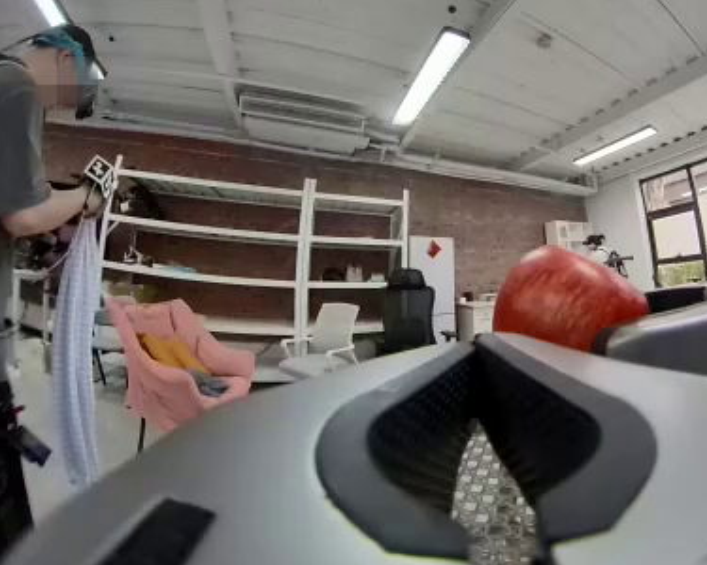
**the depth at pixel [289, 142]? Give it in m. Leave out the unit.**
3.03

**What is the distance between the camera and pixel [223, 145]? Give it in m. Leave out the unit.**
3.08

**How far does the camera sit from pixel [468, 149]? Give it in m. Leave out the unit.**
3.32

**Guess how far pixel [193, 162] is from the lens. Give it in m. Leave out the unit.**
3.03

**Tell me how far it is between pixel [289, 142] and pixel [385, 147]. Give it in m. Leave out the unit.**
1.10

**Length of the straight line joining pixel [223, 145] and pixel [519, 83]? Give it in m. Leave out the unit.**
3.23

